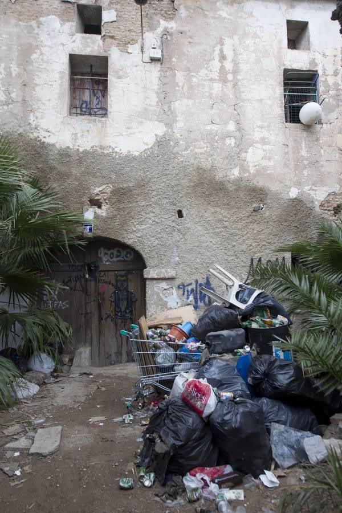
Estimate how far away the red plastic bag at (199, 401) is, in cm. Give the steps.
Edges: (186, 383), (214, 409)
Real size ≈ 29.3 cm
Size in pixels = √((214 − 186)² + (409 − 383)²) = 38 px
Focal length ≈ 370 px
Distance from the camera = focal length × real size ÷ size in pixels = 370 × 29.3 ÷ 38 = 285.3 cm
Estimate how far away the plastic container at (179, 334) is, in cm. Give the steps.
Edges: (169, 328), (188, 337)
Real size ≈ 24.6 cm
Size in pixels = √((188 − 169)² + (337 − 328)²) = 21 px
Distance from the camera = focal length × real size ÷ size in pixels = 370 × 24.6 ÷ 21 = 433.4 cm
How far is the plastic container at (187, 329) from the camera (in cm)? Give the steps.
Edges: (178, 325), (189, 336)
Real size ≈ 19.5 cm
Size in pixels = √((189 − 178)² + (336 − 325)²) = 16 px
Distance from the camera = focal length × real size ÷ size in pixels = 370 × 19.5 ÷ 16 = 450.9 cm
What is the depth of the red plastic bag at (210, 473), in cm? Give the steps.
Edges: (187, 474), (232, 470)
Real size ≈ 32.0 cm
Size in pixels = √((232 − 187)² + (474 − 470)²) = 45 px
Distance from the camera = focal length × real size ÷ size in pixels = 370 × 32.0 ÷ 45 = 263.1 cm
